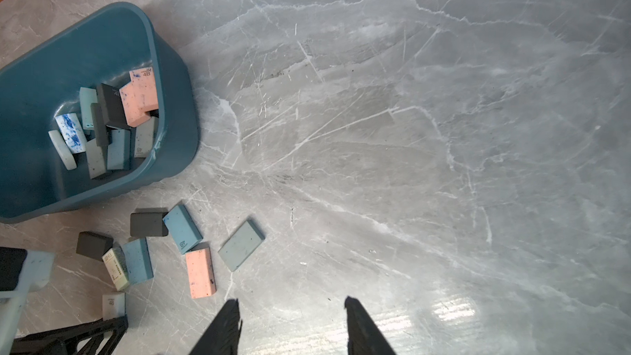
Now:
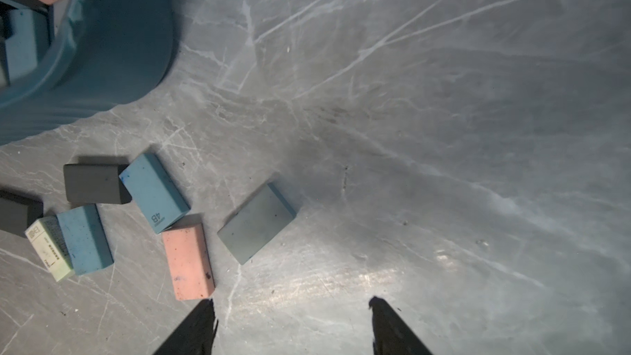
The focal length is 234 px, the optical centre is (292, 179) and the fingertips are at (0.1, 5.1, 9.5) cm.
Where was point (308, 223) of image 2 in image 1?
[272, 244]
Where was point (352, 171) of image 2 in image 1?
[295, 211]
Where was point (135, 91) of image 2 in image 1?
[176, 170]
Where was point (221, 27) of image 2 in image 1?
[223, 133]
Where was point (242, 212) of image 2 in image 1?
[232, 238]
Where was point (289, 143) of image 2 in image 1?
[260, 195]
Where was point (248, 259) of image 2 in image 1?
[236, 269]
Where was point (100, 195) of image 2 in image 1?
[151, 231]
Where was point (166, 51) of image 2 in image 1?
[194, 147]
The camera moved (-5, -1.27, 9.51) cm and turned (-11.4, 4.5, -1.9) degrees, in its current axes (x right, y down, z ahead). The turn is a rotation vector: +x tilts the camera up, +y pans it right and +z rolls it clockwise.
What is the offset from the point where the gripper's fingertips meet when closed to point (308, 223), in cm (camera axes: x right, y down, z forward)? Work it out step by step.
Same point in image 1: (272, 244)
Lens distortion: small
With the camera's turn undone = (272, 244) rotated by (11.4, -4.5, 1.9) degrees = (253, 195)
Parallax in x = 253 - 308 = -55 px
Pixels from centre = 253 - 292 = -39 px
Depth = (focal length × move right - pixels from centre × move ahead) / parallax = (234 × (-5) - (-39) × 9.51) / (-55) = (-1170 - (-370.89)) / (-55) = -799.11 / (-55) = 14.5 cm
Right of the camera ≈ 1.0 cm
Down from the camera ≈ 2.5 cm
Offset = (right, down, depth) - fingertips = (1.0, 2.5, 14.5) - (0.1, 5.1, 9.5) = (0.9, -2.6, 5.0) cm
Would closing now pinch that exact spot? no
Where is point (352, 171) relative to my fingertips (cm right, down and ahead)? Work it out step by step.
Same point in image 1: (295, 211)
Lens distortion: small
With the camera's turn undone = (295, 211) rotated by (11.4, -4.5, 1.9) degrees = (276, 164)
Parallax in x = 276 - 352 = -76 px
Pixels from centre = 276 - 292 = -16 px
Depth = (focal length × move right - pixels from centre × move ahead) / parallax = (234 × (-5) - (-16) × 9.51) / (-76) = (-1170 - (-152.16)) / (-76) = -1017.84 / (-76) = 13.4 cm
Right of the camera = (x - centre x) × depth / focal length = (352 - 292) × 13.4 / 234 = 3.4 cm
Down from the camera = (y - centre y) × depth / focal length = (171 - 179) × 13.4 / 234 = -0.5 cm
Offset = (right, down, depth) - fingertips = (3.4, -0.5, 13.4) - (0.1, 5.1, 9.5) = (3.3, -5.6, 3.9) cm
Would closing now pinch that exact spot? no
